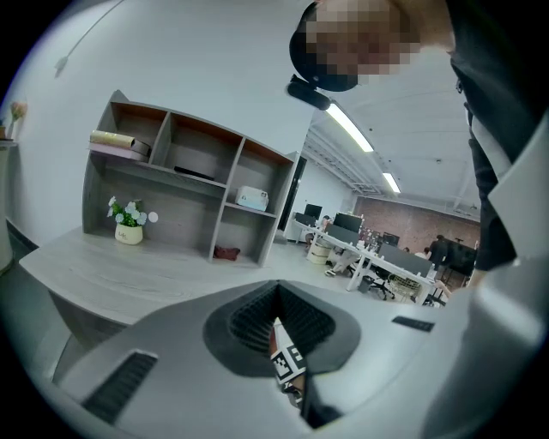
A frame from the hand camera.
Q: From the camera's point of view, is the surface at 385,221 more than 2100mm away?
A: yes
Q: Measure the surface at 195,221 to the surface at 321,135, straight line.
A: about 284.7cm
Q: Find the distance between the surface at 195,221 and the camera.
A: about 53.2cm
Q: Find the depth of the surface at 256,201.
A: about 54.9cm
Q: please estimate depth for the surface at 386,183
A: about 314.3cm
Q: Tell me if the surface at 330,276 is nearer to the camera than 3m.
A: yes
